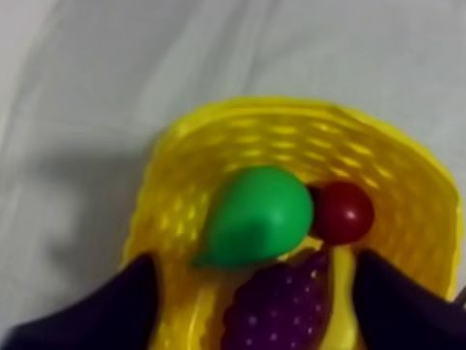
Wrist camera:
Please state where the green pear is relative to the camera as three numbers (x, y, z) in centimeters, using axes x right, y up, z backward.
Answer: (0.7, -3.4, -26.5)
